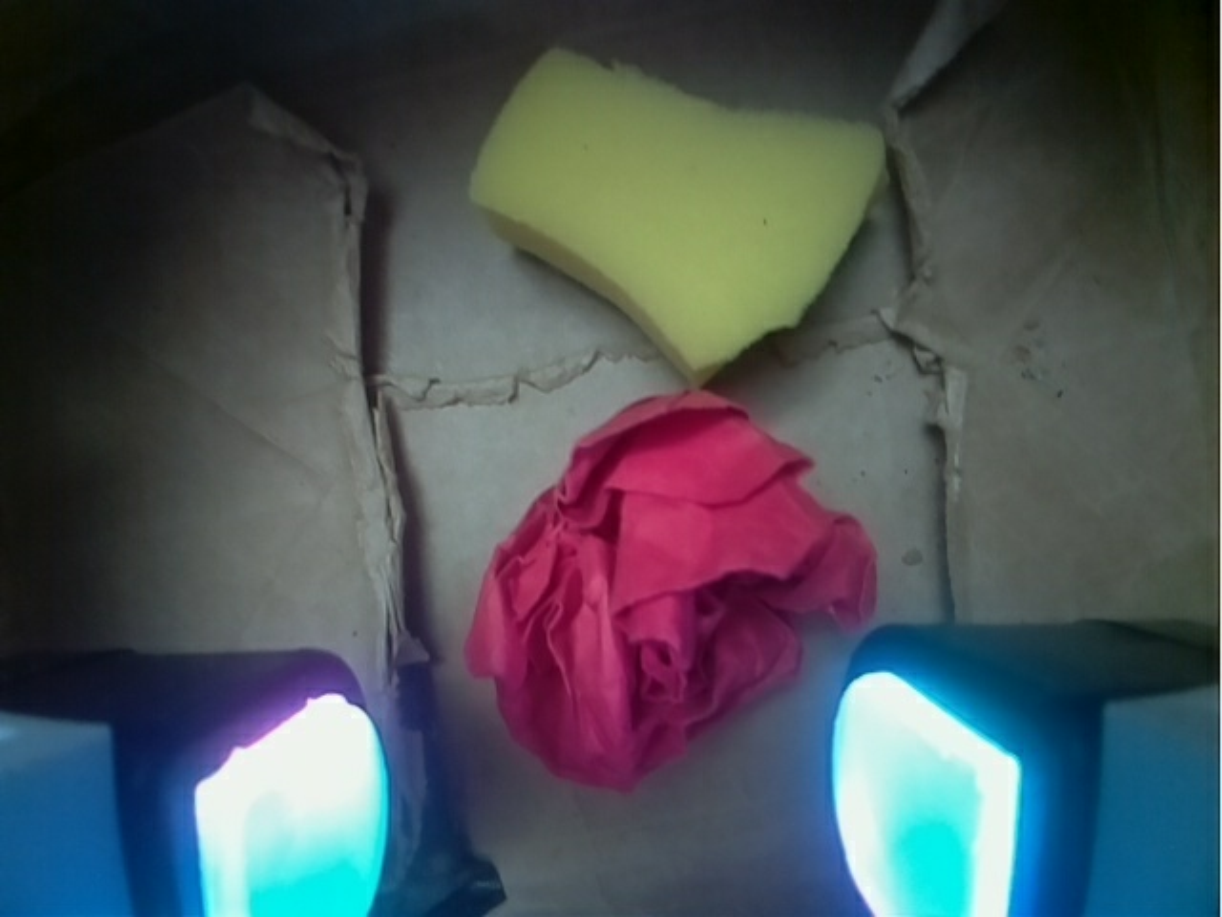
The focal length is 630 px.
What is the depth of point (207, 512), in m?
0.12
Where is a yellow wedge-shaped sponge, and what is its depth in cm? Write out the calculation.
Position in the image: (678, 199)
Edges: (514, 92), (828, 281)
Size in the image = √((828 − 514)² + (281 − 92)²) = 366 px
Physical size ≈ 5.3 cm
Depth = focal length × physical size ÷ size in the image = 630 × 5.3 ÷ 366 = 9.1 cm
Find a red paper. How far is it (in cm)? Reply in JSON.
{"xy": [657, 583], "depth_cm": 7.4}
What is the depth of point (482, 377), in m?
0.12
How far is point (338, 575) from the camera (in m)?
0.12
